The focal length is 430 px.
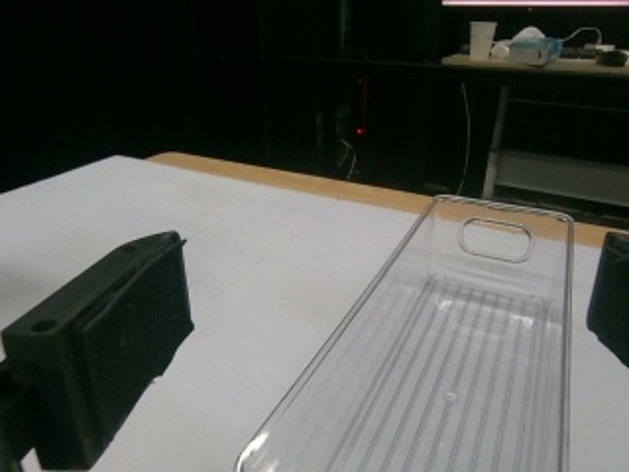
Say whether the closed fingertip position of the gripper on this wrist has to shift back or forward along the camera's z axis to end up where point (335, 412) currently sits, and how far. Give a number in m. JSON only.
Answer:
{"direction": "forward", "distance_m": 0.098}

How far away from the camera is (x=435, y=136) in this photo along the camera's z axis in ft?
6.057

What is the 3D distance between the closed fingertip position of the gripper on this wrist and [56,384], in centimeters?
7.5

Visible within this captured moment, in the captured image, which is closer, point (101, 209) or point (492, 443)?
point (492, 443)

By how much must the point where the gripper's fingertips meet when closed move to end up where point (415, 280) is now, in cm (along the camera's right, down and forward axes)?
(5.6, 2.4, 19.8)

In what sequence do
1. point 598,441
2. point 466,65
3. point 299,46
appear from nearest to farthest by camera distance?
point 598,441, point 466,65, point 299,46

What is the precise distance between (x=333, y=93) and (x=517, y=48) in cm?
103.9

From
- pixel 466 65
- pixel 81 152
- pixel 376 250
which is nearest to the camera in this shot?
pixel 376 250

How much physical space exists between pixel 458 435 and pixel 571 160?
160.8 centimetres

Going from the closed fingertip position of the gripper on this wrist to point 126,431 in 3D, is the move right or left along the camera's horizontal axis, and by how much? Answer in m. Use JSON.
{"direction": "left", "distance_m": 0.122}

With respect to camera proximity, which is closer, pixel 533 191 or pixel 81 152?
pixel 81 152

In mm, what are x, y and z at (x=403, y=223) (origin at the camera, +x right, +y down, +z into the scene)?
(96, -14, 451)

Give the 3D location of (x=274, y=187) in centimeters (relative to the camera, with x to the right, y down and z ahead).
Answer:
(-5.0, -6.1, 55.0)

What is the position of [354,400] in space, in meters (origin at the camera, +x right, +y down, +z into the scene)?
(0.023, 0.091, 0.234)

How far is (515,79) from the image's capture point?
0.988 metres

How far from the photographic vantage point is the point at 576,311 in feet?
1.007

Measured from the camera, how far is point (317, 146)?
5.968ft

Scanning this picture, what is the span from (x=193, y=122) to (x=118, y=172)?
3.342 feet

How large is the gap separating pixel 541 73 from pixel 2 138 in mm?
1367

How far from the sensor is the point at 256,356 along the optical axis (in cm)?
28.9

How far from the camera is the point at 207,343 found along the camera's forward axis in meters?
0.304

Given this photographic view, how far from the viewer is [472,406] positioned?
0.240 metres

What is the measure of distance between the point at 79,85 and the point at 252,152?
58.0cm

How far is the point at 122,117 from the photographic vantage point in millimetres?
1475

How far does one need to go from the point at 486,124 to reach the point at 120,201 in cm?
153.2

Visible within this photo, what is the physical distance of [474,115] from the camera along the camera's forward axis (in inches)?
66.47

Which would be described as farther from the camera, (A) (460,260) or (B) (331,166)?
(B) (331,166)
